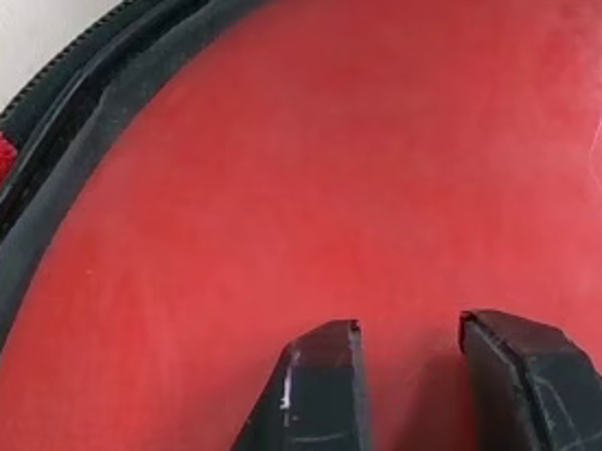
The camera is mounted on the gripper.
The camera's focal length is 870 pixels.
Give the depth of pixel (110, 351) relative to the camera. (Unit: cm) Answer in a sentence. The depth is 10.0 cm.
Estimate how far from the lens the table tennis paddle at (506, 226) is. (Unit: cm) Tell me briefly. Close to 11.9 cm.
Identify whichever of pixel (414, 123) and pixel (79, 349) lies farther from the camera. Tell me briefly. Farther: pixel (414, 123)
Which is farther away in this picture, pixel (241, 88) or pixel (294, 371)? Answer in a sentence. Pixel (241, 88) is deeper.
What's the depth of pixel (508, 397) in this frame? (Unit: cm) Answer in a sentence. Its depth is about 7.9 cm.
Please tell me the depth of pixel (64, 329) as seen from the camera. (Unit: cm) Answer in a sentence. I'd estimate 10.1 cm.
